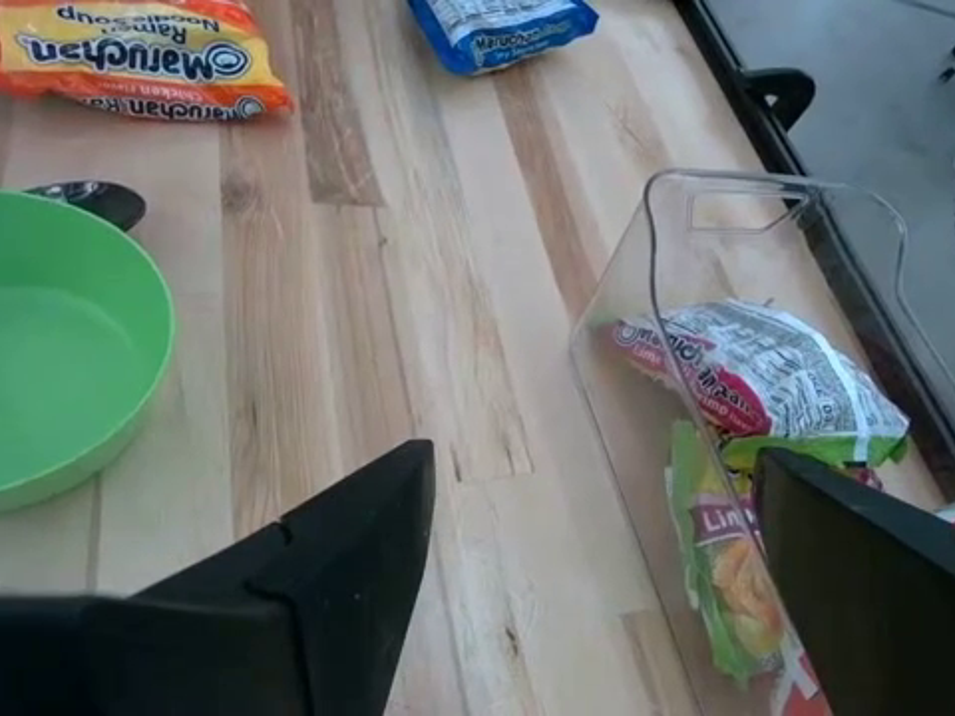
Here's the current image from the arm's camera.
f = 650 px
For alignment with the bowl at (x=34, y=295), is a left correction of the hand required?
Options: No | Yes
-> Yes
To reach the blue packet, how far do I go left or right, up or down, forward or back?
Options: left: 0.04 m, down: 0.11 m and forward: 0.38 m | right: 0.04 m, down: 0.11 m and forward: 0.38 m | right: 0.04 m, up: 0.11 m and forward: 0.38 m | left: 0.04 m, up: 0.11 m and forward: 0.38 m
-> left: 0.04 m, up: 0.11 m and forward: 0.38 m
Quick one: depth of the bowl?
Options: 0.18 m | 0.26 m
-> 0.26 m
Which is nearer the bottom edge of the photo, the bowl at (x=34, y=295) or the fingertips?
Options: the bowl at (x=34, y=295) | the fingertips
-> the fingertips
